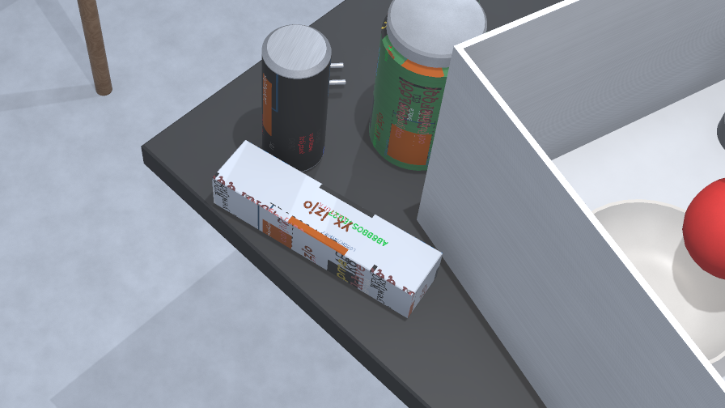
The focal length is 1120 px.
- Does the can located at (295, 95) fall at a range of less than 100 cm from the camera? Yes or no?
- yes
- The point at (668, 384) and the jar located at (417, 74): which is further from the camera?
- the jar located at (417, 74)
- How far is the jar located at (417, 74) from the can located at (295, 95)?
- about 9.4 cm
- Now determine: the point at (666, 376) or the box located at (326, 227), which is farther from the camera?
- the box located at (326, 227)
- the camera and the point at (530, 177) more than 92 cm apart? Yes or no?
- no
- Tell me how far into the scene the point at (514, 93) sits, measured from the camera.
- about 83.5 cm
